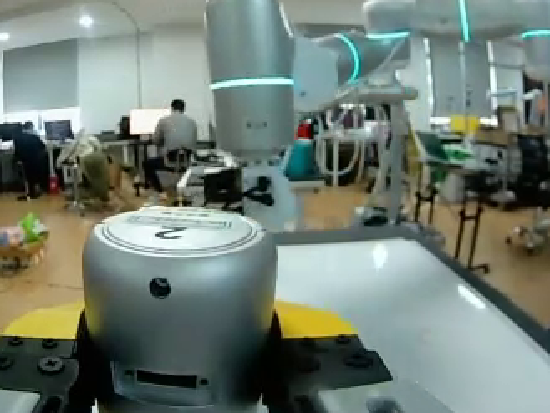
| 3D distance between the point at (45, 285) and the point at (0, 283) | 0.35 metres |
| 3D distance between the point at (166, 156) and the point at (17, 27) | 2.80 metres |
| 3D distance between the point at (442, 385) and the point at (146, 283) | 0.41 metres |
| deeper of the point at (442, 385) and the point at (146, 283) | the point at (442, 385) |
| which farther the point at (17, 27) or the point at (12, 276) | the point at (17, 27) |
